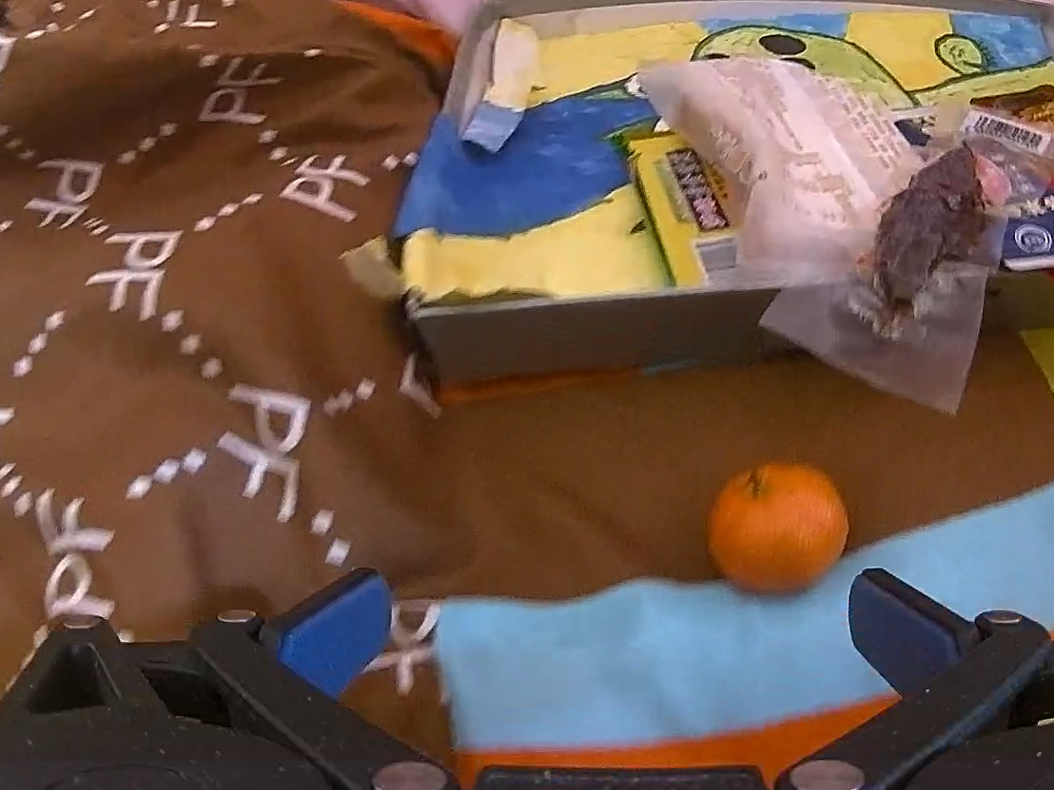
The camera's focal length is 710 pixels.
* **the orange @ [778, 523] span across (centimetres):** 3.7
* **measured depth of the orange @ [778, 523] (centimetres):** 17.4
